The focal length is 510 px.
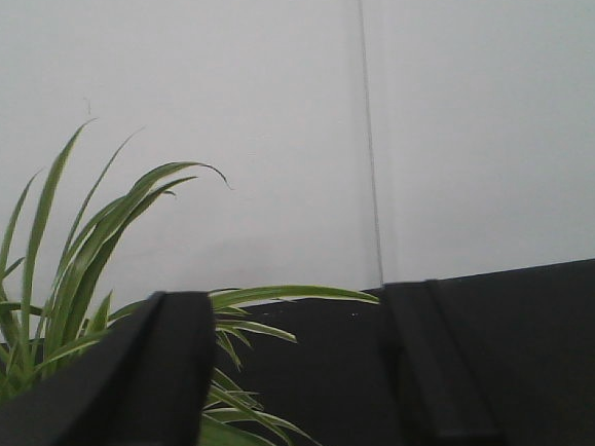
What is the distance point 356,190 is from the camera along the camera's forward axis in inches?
28.33

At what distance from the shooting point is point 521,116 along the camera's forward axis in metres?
0.70

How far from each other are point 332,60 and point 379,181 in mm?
182

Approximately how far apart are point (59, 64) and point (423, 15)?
0.46 metres

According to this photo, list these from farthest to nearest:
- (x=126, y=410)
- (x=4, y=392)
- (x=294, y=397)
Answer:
(x=294, y=397), (x=4, y=392), (x=126, y=410)

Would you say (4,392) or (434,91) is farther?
(434,91)

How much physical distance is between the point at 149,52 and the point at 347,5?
0.26m

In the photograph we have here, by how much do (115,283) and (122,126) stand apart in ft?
0.76

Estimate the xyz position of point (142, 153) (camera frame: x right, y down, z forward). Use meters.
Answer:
(-0.207, -0.093, 0.671)

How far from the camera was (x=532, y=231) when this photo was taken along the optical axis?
77.1 centimetres

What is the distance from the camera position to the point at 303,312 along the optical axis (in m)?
0.75

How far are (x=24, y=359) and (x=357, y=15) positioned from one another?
520 mm

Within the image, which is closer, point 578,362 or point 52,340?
point 52,340

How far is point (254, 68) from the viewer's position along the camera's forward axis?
2.108 ft

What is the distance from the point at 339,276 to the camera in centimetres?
77.4

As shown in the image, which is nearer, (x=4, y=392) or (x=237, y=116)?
(x=4, y=392)

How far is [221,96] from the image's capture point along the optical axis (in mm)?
652

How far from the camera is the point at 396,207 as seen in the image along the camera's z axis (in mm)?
736

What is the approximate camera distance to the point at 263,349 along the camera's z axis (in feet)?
2.24

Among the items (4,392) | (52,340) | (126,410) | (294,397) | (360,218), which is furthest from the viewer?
(360,218)

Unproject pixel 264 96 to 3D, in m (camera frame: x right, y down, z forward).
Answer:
(-0.043, -0.167, 0.657)

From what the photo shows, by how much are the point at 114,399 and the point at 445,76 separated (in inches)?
26.31

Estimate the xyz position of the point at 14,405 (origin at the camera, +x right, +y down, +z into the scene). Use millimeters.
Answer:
(-41, 26, 76)
